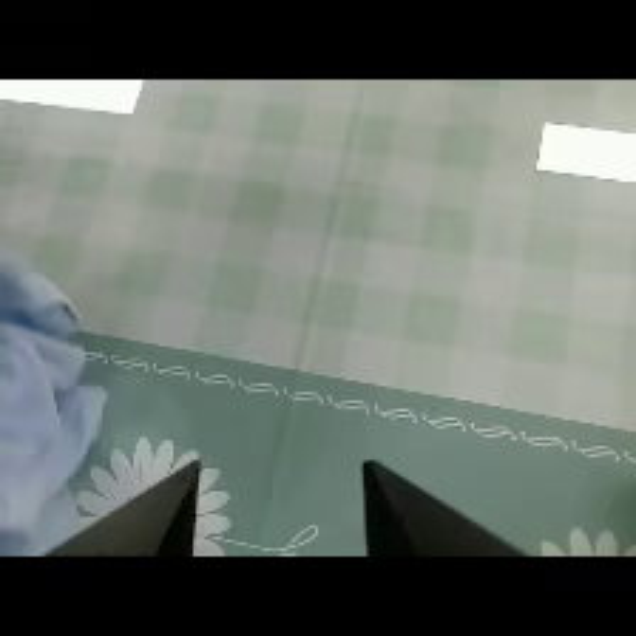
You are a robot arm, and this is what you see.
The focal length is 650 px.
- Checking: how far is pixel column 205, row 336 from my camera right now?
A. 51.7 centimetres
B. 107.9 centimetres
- A
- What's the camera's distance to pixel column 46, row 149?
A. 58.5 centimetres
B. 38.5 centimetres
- A
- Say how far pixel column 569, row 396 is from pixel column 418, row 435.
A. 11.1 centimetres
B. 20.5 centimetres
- A
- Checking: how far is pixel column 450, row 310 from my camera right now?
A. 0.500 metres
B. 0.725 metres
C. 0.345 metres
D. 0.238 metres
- A
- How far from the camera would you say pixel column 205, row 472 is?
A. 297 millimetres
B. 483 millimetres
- B
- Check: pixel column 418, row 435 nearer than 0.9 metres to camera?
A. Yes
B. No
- A
